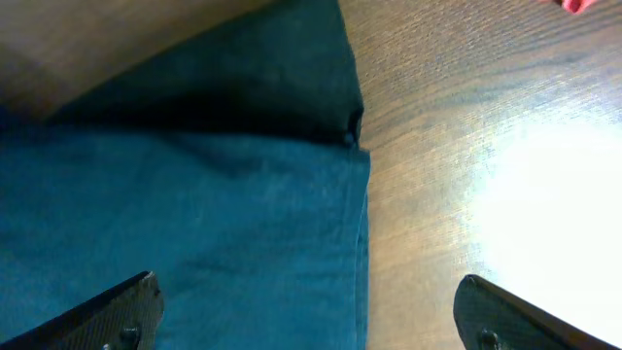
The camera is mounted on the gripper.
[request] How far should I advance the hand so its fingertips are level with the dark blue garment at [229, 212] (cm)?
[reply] Approximately 15.6 cm.
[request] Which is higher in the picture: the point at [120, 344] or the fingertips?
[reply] In the picture, the fingertips appear higher than the point at [120, 344].
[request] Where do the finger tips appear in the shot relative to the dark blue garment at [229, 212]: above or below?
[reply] The finger tips appear below the dark blue garment at [229, 212] in the shot.
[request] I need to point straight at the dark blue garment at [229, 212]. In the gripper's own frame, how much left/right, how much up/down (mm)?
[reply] It's 67 mm to the left and 69 mm down.
